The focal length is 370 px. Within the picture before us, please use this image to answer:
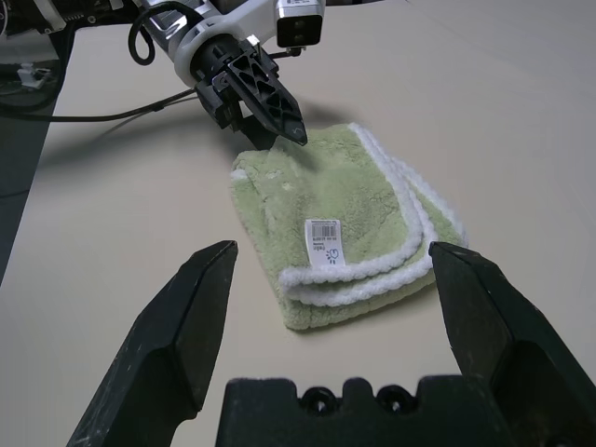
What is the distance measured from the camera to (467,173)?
34.0 cm

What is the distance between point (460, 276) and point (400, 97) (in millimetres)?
379

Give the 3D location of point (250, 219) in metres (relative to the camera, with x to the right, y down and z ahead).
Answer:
(-0.033, -0.004, 0.283)

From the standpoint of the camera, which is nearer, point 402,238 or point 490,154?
point 402,238

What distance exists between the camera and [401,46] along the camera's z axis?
21.25 inches

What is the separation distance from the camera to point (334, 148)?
0.317 m

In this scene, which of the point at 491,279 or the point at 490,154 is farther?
the point at 490,154

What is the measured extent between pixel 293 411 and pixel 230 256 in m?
0.065

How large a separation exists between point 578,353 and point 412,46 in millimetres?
467

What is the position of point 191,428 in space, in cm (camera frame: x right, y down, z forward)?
(-5.3, 10.6, 19.0)

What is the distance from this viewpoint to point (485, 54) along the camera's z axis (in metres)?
0.536

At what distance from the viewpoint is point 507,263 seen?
27.1cm

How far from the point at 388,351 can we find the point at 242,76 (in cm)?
21.7

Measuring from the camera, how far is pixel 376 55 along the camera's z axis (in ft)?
1.677

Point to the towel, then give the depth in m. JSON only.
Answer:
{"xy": [345, 186], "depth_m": 0.278}

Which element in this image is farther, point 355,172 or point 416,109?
point 416,109

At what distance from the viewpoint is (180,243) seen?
272 millimetres

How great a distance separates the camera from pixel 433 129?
0.388m

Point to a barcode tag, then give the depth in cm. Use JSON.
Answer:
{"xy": [323, 241], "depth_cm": 23.3}
